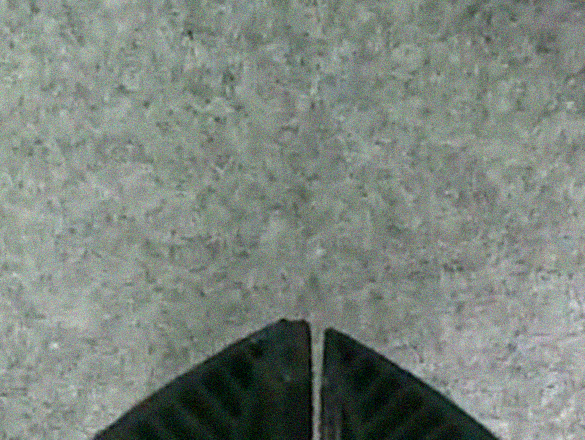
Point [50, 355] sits 240 mm from the camera.
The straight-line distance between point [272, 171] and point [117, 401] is 75 mm.
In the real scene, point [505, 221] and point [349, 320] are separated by 46 mm, point to point.
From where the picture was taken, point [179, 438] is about 109 mm away.
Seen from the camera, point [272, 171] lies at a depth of 215 mm.
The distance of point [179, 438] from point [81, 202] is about 123 mm.
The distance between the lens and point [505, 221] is 215 mm.
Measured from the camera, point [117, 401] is 243 mm away.
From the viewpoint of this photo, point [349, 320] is 229 mm away.
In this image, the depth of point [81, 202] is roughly 222 mm.
